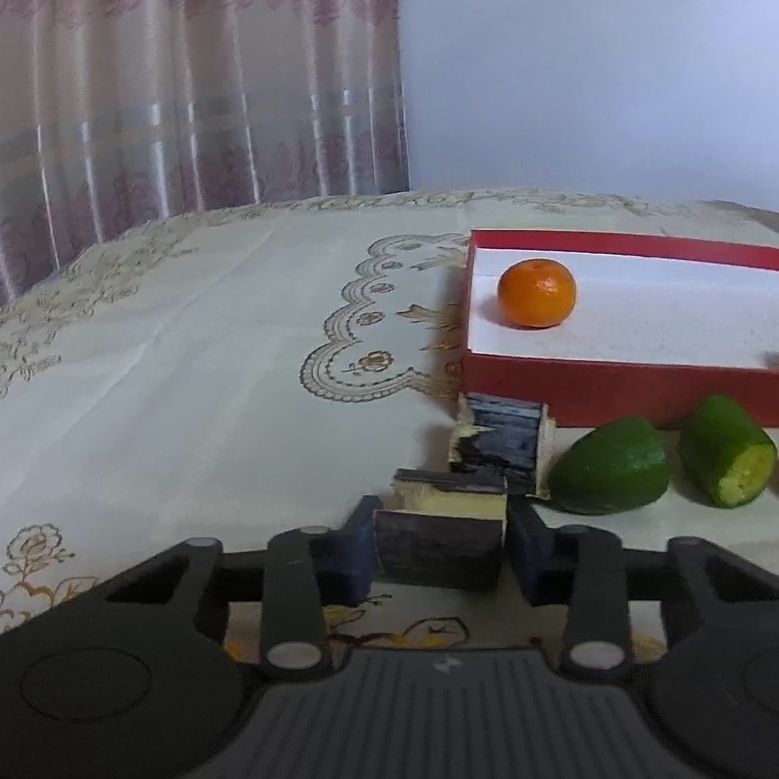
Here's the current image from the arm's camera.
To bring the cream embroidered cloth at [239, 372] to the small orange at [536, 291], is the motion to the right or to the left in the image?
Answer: right
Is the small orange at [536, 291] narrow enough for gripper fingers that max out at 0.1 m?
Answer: yes
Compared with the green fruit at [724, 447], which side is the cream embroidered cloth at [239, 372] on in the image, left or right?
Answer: left
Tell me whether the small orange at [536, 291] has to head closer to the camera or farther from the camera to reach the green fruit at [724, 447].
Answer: closer
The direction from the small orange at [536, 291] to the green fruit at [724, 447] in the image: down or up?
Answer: down
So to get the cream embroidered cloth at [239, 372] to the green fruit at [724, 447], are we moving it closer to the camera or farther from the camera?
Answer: closer
